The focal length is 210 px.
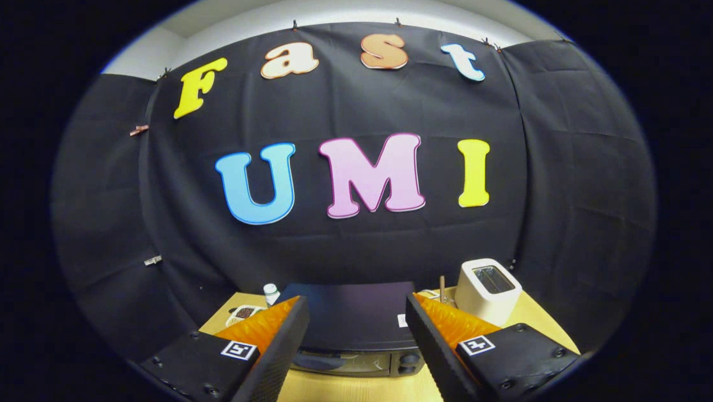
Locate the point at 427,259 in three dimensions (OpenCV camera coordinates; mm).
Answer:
(287, 268, 786)

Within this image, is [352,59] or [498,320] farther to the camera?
[352,59]

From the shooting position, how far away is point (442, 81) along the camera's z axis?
676 mm

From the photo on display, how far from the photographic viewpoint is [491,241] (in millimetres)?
791

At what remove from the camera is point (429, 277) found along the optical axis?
0.797 m

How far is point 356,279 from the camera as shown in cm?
79.0

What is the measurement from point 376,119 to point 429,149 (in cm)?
23.1

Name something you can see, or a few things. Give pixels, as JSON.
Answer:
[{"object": "thin wooden stick", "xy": [442, 288]}, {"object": "small white bottle", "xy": [271, 292]}, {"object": "wooden table", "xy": [352, 400]}, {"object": "white pop-up toaster", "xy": [488, 289]}, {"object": "dark toaster oven", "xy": [352, 317]}]

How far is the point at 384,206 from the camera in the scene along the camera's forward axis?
0.756m

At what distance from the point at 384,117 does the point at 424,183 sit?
1.039 feet

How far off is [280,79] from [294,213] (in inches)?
24.22

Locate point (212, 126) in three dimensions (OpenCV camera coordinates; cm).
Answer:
(-61.4, -37.6, 68.8)

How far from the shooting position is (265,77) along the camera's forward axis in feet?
2.137

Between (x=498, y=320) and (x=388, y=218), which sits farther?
(x=388, y=218)

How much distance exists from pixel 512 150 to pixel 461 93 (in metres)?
0.369

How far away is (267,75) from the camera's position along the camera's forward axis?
65.1 centimetres

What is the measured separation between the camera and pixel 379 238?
76.8cm
